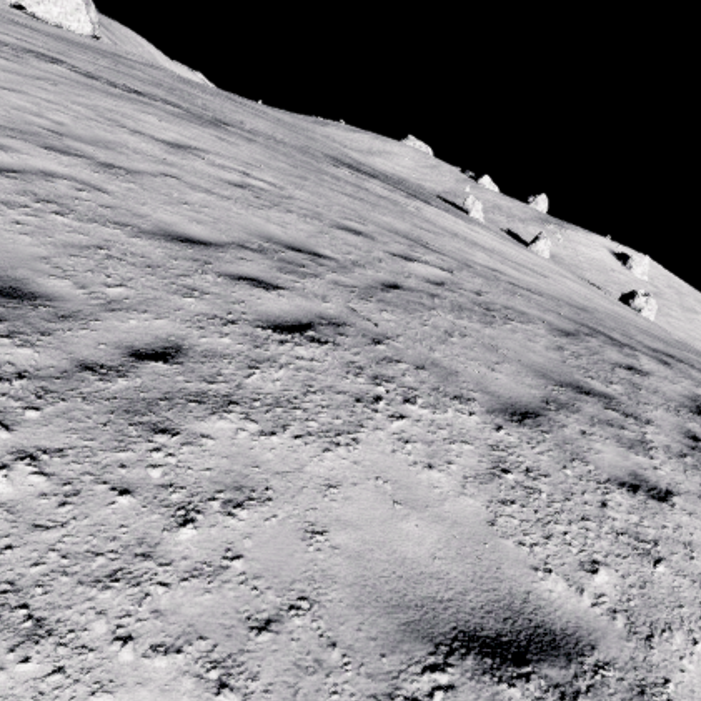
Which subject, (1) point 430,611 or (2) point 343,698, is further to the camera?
(1) point 430,611

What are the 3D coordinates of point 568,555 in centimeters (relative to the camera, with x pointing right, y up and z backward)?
(135, -126, -324)

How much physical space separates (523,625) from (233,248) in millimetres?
5167

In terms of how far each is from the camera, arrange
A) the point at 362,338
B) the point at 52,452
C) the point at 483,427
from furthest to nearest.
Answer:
the point at 362,338
the point at 483,427
the point at 52,452

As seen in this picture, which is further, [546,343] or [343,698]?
[546,343]

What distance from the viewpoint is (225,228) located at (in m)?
7.10

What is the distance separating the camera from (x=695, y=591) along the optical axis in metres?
3.31

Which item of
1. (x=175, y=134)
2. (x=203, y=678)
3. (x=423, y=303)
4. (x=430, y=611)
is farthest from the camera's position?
(x=175, y=134)

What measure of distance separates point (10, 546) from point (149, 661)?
763mm

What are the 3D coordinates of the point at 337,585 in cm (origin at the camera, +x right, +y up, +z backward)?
(-6, -111, -254)

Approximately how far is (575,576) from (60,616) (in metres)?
2.64

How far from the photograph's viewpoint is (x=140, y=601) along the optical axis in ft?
7.19

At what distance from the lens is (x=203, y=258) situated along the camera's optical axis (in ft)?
19.0

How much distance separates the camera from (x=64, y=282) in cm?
433

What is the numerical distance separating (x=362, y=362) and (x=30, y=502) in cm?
273

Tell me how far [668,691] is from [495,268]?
10.7 metres

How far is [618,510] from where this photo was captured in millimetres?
3844

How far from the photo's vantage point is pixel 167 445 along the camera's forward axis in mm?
3017

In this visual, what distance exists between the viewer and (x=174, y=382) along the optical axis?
11.6 ft

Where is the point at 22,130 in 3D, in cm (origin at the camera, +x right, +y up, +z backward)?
(-480, 324, -805)

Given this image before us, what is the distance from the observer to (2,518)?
2.34 meters

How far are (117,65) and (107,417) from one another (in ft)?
70.6

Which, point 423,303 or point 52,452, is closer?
point 52,452
